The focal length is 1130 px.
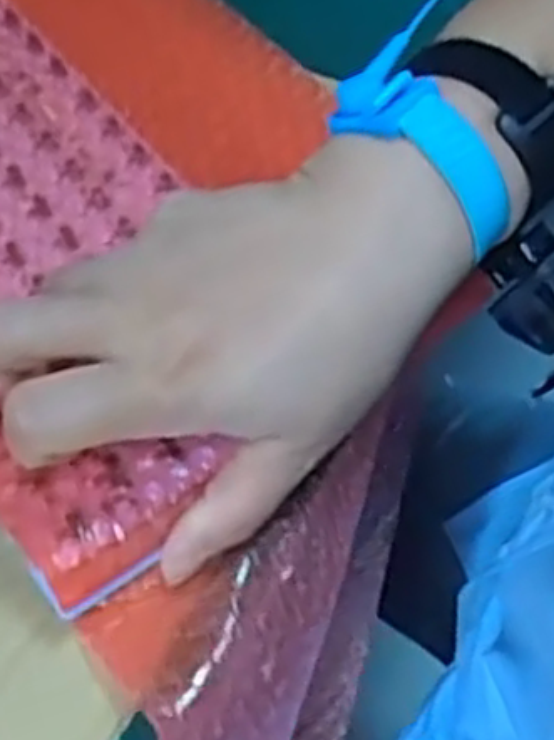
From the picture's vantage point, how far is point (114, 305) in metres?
0.343

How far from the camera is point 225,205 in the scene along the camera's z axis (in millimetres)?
351

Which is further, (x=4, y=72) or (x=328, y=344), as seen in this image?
(x=4, y=72)

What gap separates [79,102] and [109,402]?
17.3 cm

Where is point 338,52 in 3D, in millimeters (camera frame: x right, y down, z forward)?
(32, -162, 574)

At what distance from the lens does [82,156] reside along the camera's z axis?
446mm

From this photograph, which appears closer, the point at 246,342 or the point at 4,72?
the point at 246,342

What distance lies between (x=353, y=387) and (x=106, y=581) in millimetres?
98

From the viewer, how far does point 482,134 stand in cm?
35.5

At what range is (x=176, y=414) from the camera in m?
0.337

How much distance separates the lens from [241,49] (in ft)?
1.456

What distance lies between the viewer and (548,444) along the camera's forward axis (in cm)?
63.1

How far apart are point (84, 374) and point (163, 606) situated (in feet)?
0.258

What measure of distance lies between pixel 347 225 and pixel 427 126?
4.4 centimetres

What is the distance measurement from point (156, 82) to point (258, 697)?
0.240m

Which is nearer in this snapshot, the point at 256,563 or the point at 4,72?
the point at 256,563

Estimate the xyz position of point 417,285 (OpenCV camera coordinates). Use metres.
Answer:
(0.044, -0.026, 0.350)

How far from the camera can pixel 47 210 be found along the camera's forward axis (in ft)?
1.421

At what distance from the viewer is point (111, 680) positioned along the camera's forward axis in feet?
1.149

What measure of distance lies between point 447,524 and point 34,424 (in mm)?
358

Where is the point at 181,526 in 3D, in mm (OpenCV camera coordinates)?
(-29, 48, 356)
